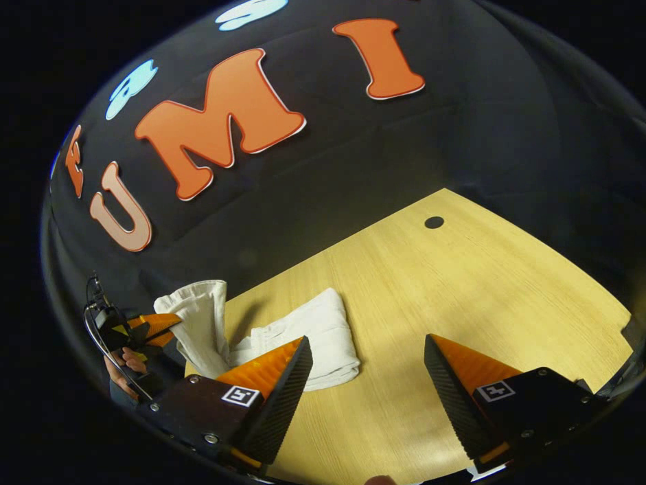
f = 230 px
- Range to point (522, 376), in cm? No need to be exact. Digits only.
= 5
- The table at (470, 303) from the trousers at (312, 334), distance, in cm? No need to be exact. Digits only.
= 31
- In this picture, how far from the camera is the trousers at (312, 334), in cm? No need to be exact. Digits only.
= 41
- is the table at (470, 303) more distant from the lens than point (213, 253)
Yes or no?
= No.
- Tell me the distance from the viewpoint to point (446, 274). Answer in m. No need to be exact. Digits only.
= 0.38
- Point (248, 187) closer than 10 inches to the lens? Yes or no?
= No.
